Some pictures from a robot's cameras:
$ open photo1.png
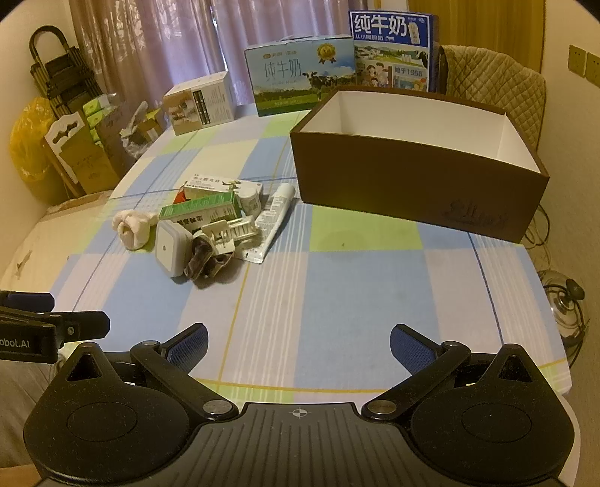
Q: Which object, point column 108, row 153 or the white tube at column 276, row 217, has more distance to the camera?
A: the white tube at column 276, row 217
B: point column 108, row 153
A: B
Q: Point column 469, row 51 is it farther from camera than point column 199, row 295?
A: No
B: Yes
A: B
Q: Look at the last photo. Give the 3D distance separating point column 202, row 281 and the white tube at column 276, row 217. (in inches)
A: 5 inches
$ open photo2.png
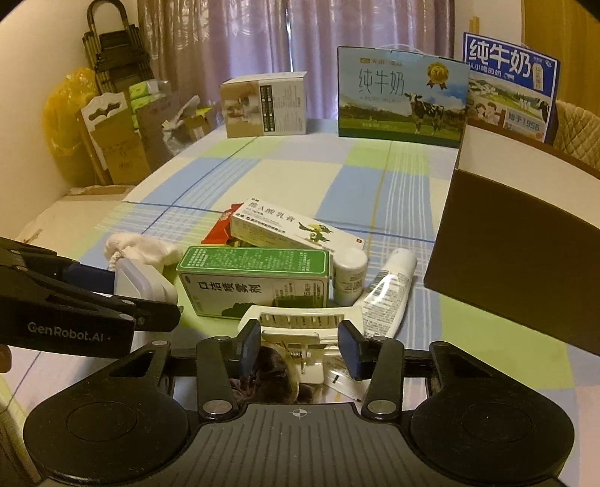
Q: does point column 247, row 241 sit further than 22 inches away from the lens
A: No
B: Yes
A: A
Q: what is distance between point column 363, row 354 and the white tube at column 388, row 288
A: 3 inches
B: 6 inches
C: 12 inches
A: B
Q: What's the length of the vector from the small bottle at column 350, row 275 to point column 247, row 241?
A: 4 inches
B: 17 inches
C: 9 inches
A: A
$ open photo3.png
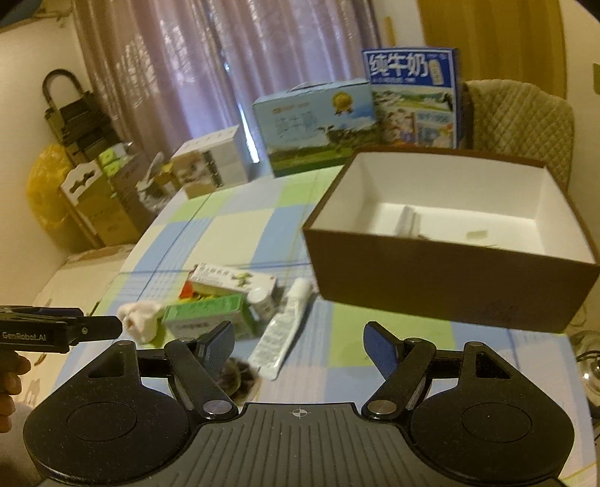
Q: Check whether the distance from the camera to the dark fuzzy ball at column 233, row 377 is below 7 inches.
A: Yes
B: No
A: B
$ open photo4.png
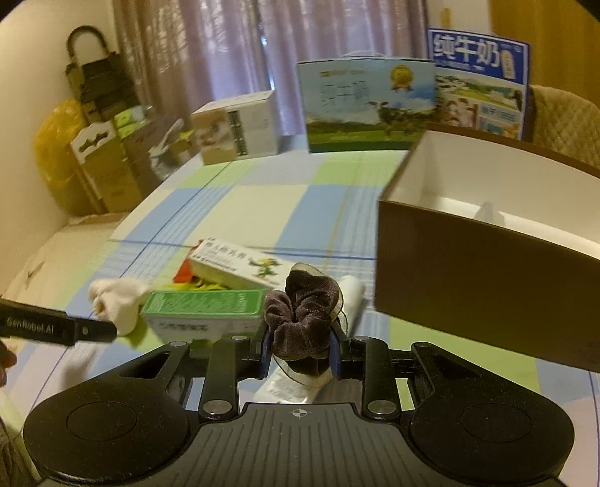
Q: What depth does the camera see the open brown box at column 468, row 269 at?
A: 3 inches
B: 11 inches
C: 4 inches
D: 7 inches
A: D
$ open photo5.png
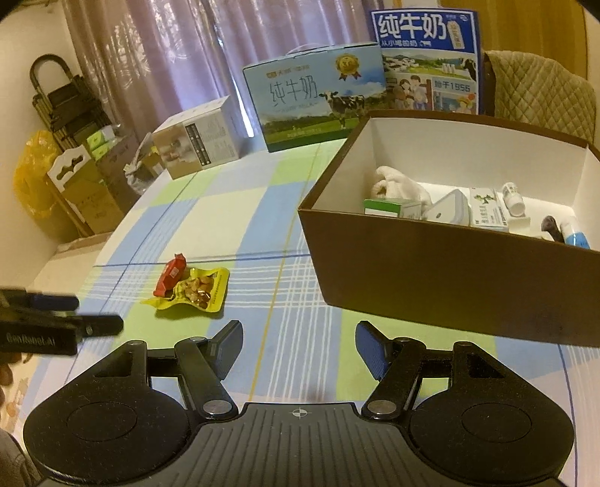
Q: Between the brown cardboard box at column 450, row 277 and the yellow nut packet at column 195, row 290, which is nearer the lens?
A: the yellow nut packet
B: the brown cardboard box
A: B
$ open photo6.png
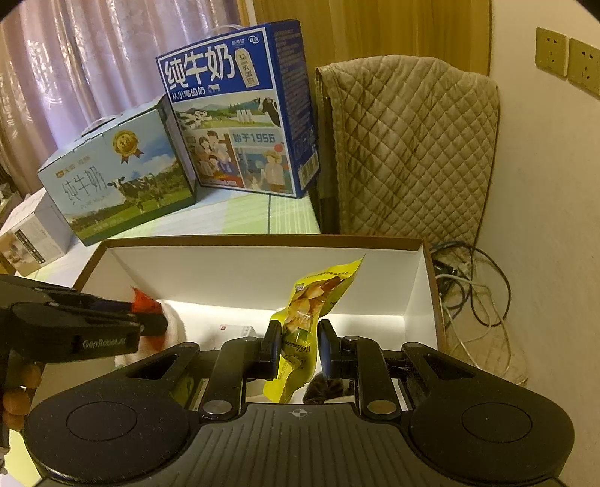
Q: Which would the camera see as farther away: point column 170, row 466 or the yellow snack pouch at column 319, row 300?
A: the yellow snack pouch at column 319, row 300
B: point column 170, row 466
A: A
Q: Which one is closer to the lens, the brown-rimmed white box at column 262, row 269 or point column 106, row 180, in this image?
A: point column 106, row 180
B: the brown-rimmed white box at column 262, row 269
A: B
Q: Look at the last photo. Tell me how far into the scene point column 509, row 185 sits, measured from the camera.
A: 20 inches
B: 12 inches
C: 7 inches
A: A
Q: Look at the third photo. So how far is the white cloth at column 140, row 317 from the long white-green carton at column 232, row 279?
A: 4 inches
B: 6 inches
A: B
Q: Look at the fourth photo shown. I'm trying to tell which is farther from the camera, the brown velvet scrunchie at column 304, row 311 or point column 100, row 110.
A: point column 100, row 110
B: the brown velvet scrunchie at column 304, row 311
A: A
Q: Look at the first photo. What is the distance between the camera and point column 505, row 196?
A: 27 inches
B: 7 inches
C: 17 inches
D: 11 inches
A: D
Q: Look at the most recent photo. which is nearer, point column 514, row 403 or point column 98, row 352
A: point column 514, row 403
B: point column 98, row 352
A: A
